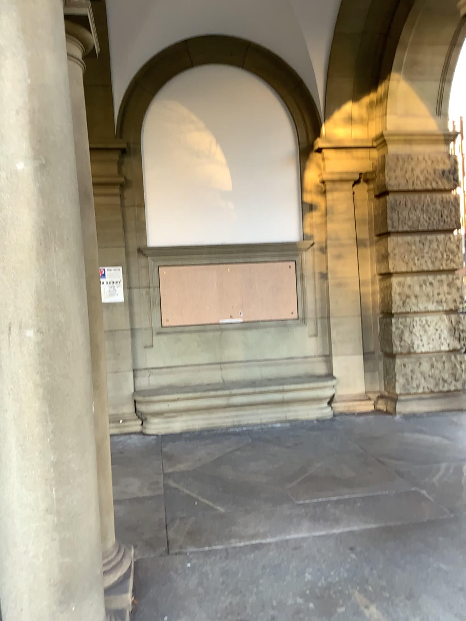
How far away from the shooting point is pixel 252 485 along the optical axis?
13.6 feet

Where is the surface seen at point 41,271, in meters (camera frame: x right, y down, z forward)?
(-0.73, -0.12, 1.96)

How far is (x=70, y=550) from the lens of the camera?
2043mm

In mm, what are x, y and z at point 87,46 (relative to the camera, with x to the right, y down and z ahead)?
(-806, -1436, 2863)

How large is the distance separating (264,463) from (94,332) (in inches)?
99.7

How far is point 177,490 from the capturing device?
162 inches

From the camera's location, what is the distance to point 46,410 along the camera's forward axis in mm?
1979

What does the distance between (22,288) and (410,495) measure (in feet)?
10.4

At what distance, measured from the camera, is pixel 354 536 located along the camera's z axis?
3250 millimetres

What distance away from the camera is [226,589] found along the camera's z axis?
2.76 meters

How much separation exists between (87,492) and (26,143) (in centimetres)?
141

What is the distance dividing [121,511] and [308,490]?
142cm

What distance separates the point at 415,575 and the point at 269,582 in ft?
2.60

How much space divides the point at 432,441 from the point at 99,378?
3.57 meters

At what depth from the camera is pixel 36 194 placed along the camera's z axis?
1966 mm

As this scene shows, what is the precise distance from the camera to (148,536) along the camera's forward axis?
337cm

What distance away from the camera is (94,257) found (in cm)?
281

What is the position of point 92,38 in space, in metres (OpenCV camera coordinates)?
(-0.77, -1.47, 2.85)
